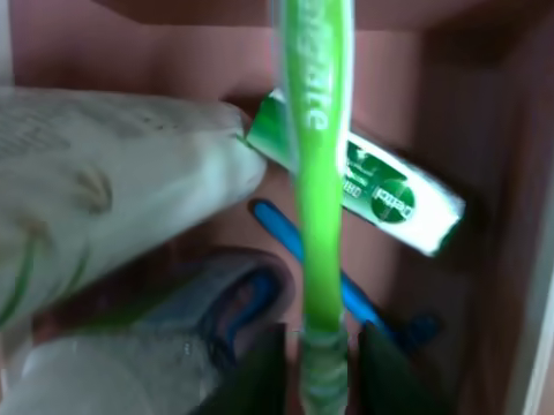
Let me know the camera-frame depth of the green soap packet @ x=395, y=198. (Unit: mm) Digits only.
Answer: 148
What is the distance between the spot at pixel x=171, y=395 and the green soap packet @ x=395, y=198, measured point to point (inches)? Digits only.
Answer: 4.2
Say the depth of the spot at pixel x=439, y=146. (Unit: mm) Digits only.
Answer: 182
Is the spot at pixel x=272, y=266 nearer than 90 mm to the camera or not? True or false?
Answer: False
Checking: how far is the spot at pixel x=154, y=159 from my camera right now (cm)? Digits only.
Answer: 11.8
